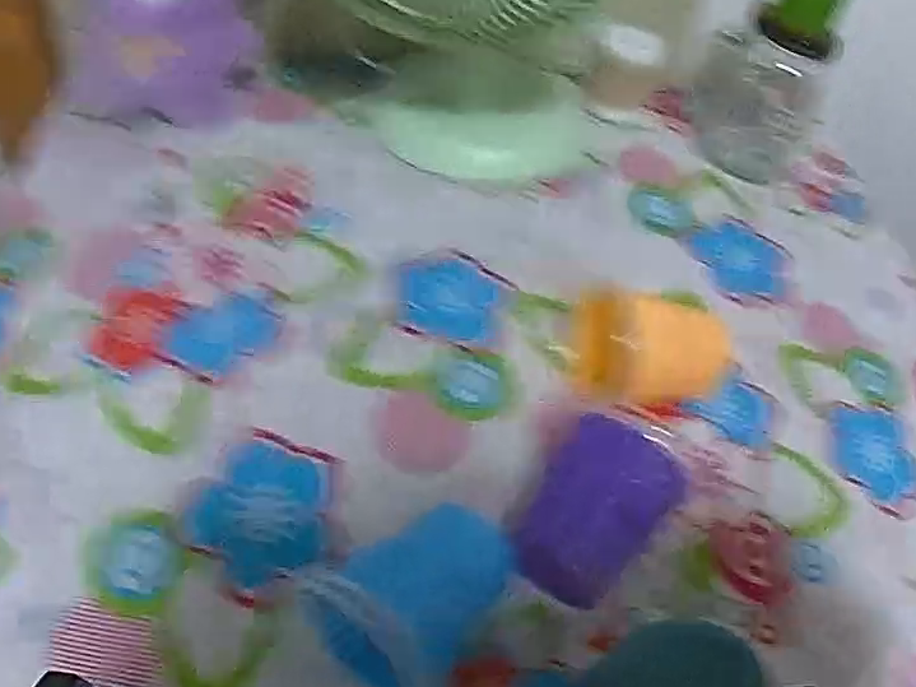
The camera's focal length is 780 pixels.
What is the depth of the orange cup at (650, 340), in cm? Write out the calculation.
True size: about 5.7 cm
Edge pixels: (642, 405), (656, 298)
Apparent size = sqrt((656 - 642)^2 + (405 - 298)^2) = 108 px
Distance = focal length * true size / apparent size = 780 * 5.7 / 108 = 41.2 cm
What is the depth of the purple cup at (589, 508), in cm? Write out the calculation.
True size: about 5.7 cm
Edge pixels: (544, 474), (644, 549)
Apparent size = sqrt((644 - 544)^2 + (549 - 474)^2) = 125 px
Distance = focal length * true size / apparent size = 780 * 5.7 / 125 = 35.6 cm
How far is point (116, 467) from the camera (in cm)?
39.2
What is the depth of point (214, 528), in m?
0.379
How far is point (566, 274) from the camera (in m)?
0.495
